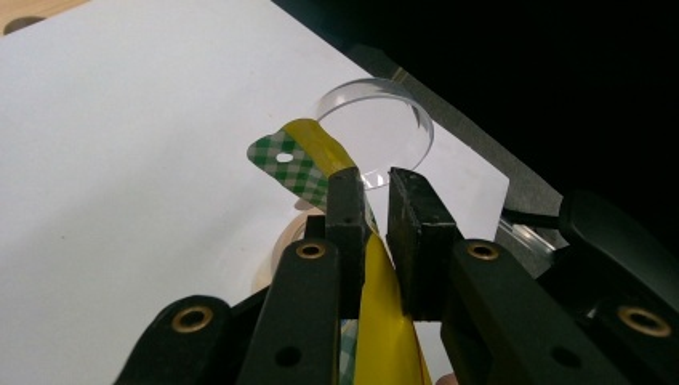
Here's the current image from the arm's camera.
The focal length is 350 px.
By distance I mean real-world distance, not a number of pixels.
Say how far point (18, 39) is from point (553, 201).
They're about 181.0 cm apart.
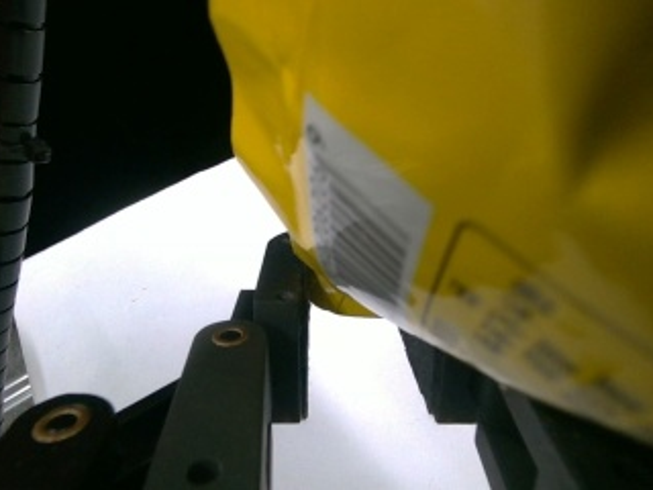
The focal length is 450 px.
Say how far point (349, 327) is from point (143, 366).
They're about 12.6 cm apart.
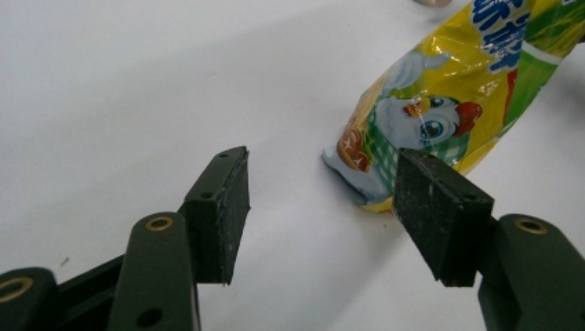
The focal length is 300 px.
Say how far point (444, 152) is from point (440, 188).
They're about 6.0 cm apart.
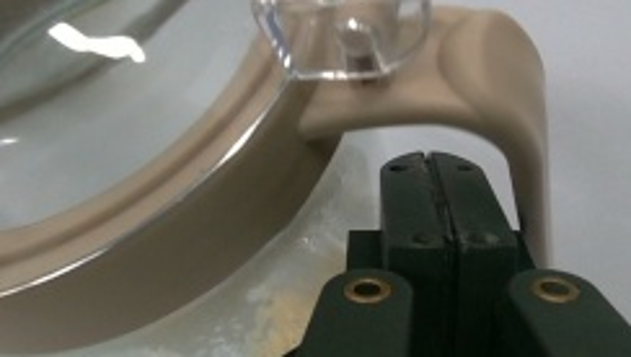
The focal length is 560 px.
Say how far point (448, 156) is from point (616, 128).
They're about 7.6 cm apart.
